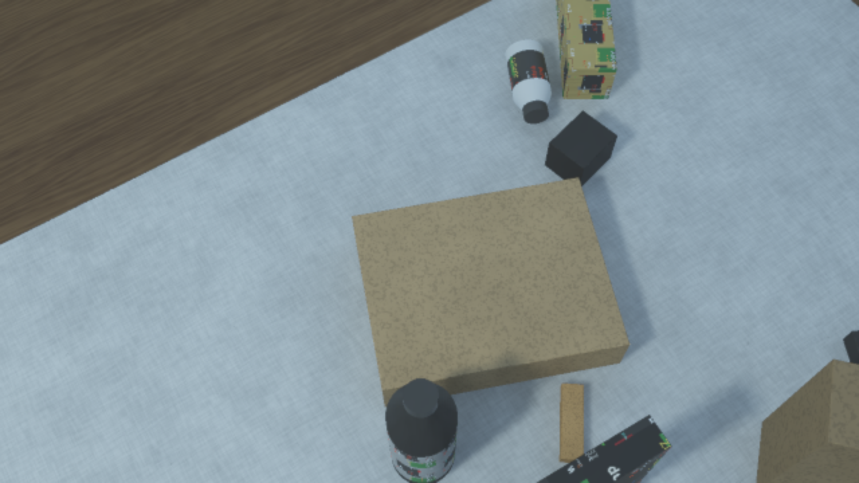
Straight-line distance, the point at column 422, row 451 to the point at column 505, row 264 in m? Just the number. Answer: 0.243
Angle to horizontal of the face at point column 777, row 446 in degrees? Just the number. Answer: 90
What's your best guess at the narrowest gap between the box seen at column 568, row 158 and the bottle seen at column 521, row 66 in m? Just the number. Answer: 0.033
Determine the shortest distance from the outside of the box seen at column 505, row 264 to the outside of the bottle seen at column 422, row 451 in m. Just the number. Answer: 0.022
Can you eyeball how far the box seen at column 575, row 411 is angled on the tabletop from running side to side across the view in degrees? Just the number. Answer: 86
